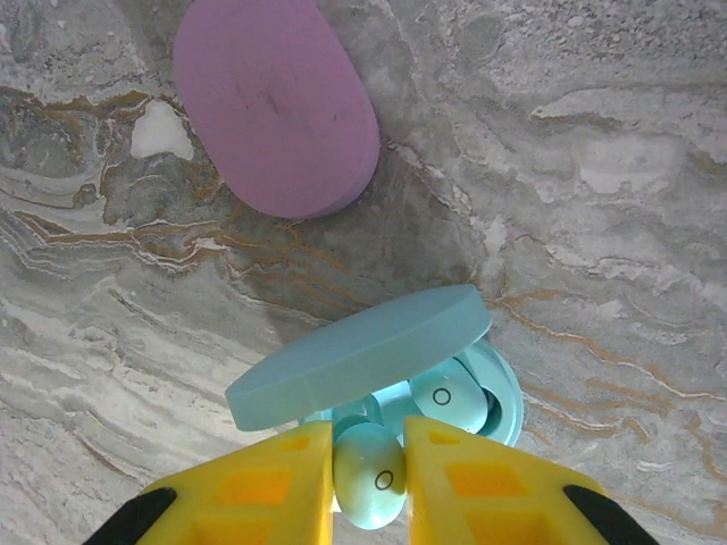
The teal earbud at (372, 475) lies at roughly 8.2 cm from the camera.
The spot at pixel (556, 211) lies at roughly 11.8 cm from the camera.
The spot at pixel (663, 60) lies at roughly 10.9 cm from the camera.
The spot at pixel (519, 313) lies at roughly 12.2 cm from the camera.
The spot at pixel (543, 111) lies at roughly 11.5 cm from the camera.
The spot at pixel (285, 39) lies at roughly 10.0 cm from the camera.
